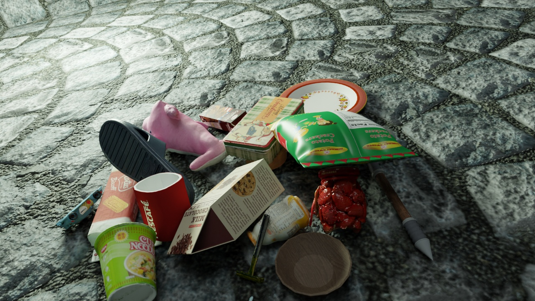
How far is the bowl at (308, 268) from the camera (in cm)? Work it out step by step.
Opposite edges: (274, 264), (351, 264)
Actual size ≈ 11.9 cm
Size in pixels = 351 - 274 = 77 px
Focal length ≈ 380 px
Depth = focal length × actual size / size in pixels = 380 × 11.9 / 77 = 58.7 cm
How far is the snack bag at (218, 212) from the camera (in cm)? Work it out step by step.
Opposite edges: (167, 253), (269, 167)
Actual size ≈ 23.0 cm
Size in pixels = √((269 - 167)² + (253 - 167)²) = 133 px
Depth = focal length × actual size / size in pixels = 380 × 23.0 / 133 = 65.7 cm
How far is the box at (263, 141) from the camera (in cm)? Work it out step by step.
Opposite edges: (276, 96), (248, 160)
Actual size ≈ 15.6 cm
Size in pixels = √((276 - 248)² + (160 - 96)²) = 70 px
Depth = focal length × actual size / size in pixels = 380 × 15.6 / 70 = 84.7 cm
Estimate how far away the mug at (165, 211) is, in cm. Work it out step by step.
Opposite edges: (152, 175), (171, 241)
Actual size ≈ 12.5 cm
Size in pixels = √((171 - 152)² + (241 - 175)²) = 69 px
Depth = focal length × actual size / size in pixels = 380 × 12.5 / 69 = 68.8 cm
